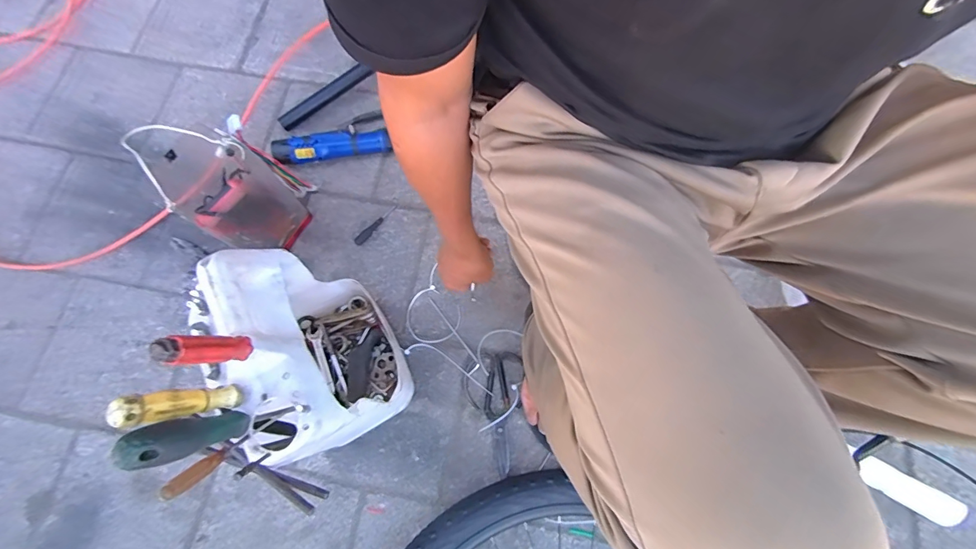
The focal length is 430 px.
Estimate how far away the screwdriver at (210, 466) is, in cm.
40.1
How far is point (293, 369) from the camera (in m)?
0.519
